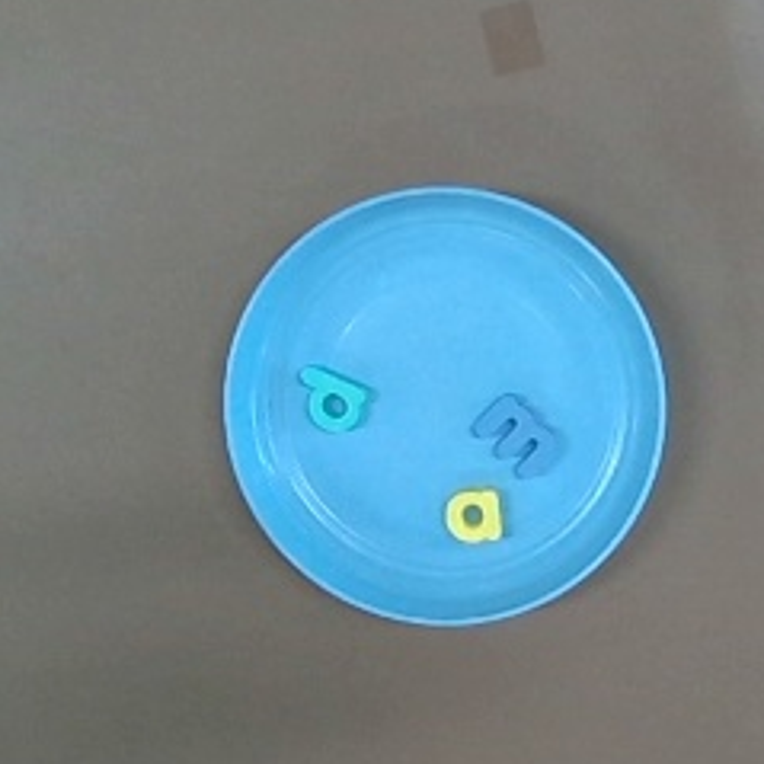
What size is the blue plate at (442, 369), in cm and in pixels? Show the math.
Actual size ≈ 19.7 cm
Edge pixels: (289, 250), (598, 560)
Size in pixels = √((598 - 289)² + (560 - 250)²) = 438 px
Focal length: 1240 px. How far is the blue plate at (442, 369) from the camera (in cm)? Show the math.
Depth = focal length × actual size / size in pixels = 1240 × 19.7 / 438 = 55.8 cm
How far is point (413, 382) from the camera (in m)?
0.575
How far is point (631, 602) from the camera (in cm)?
58.9
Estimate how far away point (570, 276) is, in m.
0.564
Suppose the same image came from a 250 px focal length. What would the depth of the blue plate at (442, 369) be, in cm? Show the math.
Depth = focal length × actual size / size in pixels = 250 × 19.7 / 438 = 11.2 cm
